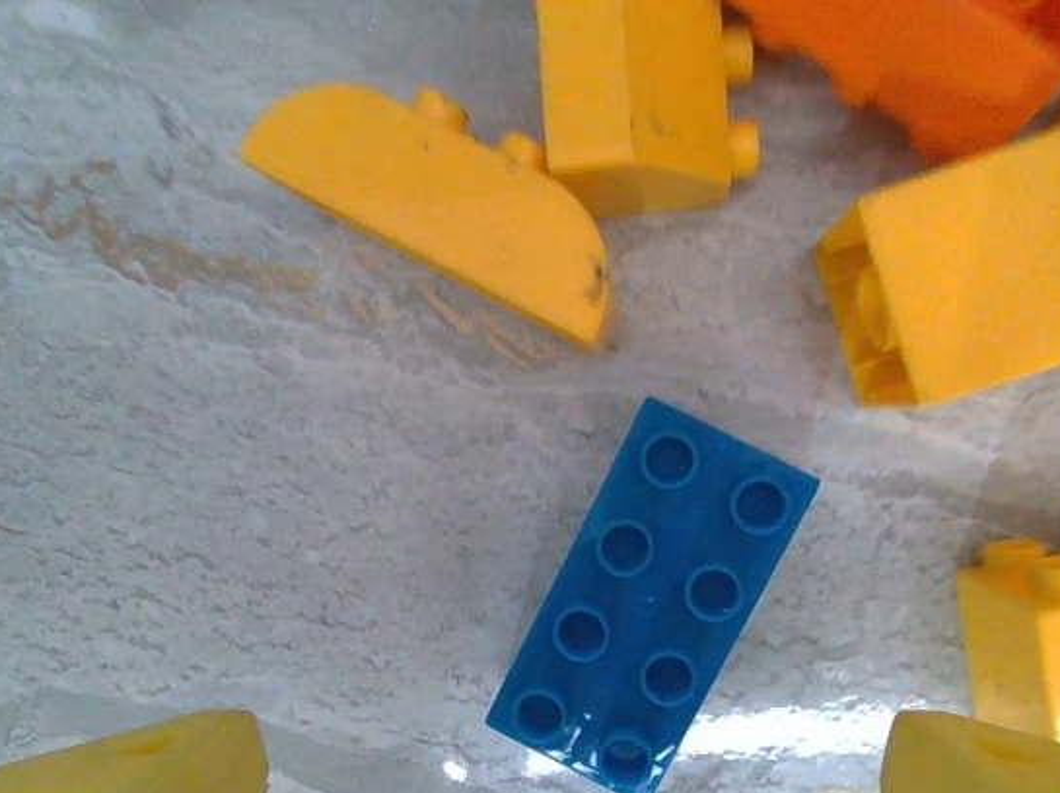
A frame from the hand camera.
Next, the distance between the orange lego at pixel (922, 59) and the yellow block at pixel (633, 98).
4.3 cm
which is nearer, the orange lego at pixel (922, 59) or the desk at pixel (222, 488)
The orange lego
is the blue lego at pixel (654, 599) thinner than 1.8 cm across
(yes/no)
No
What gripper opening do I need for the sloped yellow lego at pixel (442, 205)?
2.0 cm
